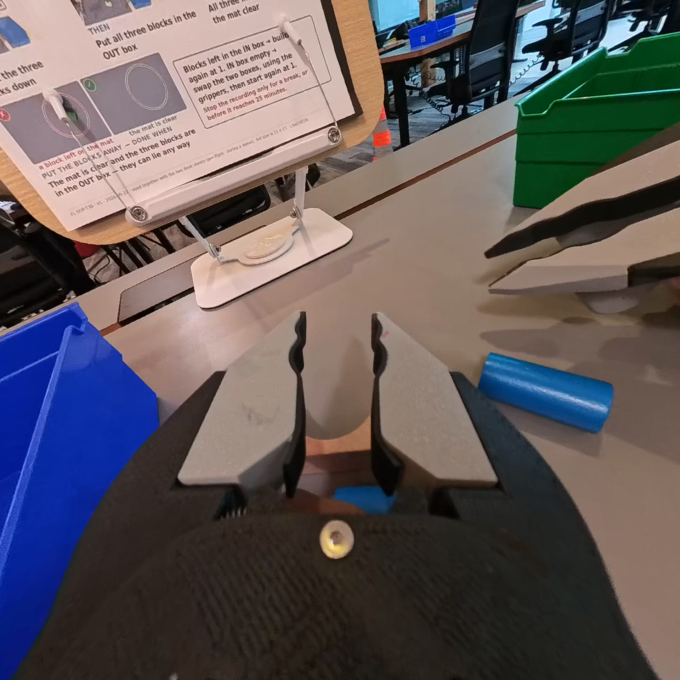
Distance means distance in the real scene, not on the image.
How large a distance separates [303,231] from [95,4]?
10.62 inches

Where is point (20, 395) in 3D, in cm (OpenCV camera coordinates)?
(-24.1, 4.2, 21.5)

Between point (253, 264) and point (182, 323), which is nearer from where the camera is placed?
point (182, 323)

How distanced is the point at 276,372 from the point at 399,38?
564.4cm

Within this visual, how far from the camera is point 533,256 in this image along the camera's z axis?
0.909 feet

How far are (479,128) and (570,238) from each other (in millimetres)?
540

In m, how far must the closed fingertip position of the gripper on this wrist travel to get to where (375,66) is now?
0.28

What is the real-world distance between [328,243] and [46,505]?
13.93 inches

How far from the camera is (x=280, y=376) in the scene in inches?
3.61

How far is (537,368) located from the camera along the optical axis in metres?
0.17

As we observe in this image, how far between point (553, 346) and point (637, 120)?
198 millimetres

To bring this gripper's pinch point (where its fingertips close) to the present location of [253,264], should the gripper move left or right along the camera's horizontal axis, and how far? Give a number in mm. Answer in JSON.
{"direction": "left", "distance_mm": 120}

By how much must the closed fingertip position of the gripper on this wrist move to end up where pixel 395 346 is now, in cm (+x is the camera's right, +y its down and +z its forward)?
(2.1, 1.7, -4.7)

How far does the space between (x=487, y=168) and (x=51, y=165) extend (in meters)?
0.52

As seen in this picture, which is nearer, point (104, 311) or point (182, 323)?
point (182, 323)

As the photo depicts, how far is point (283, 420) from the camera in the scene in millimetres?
76

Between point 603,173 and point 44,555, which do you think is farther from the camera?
point 603,173

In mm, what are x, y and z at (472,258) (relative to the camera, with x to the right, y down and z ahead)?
(137, -84, 296)

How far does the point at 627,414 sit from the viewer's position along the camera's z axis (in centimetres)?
16.5

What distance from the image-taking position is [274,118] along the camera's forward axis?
0.26 m

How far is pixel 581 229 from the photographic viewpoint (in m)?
0.17

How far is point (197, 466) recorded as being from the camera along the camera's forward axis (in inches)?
2.56

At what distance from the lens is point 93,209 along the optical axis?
0.24m

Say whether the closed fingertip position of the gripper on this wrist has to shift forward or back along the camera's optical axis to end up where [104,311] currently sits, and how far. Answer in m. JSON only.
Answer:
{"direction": "forward", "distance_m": 0.270}

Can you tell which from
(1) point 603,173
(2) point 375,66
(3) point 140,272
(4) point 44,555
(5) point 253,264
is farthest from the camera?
(3) point 140,272

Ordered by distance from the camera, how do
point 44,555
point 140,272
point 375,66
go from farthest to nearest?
1. point 140,272
2. point 375,66
3. point 44,555

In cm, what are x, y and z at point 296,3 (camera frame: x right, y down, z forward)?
(-3.7, -28.5, 24.2)
